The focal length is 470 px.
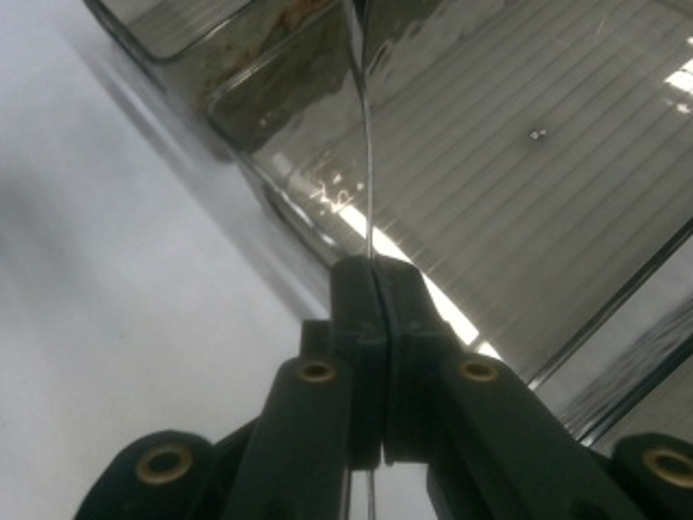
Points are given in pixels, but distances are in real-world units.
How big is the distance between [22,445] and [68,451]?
0.024 m

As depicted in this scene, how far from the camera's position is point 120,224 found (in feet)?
0.842

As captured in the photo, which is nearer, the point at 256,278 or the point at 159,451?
the point at 159,451

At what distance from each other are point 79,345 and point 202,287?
0.069m

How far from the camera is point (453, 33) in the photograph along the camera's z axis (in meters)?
0.272

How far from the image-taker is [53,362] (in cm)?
22.9

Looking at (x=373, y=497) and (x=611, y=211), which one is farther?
(x=611, y=211)

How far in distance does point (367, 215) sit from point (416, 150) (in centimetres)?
4.7

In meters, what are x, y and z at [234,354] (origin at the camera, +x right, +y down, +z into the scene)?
(-0.053, 0.045, 0.221)

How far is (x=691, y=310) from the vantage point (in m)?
0.204

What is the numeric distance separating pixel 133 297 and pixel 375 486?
14.9 centimetres

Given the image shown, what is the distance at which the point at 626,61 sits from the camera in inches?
10.13

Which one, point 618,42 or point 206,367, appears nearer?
point 206,367

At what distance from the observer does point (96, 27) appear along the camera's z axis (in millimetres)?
322

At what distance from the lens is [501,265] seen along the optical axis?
0.726 ft

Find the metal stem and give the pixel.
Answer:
(369, 161)

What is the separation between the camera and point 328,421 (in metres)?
0.059

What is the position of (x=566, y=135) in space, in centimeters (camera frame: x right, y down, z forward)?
(11.2, -6.4, 24.4)
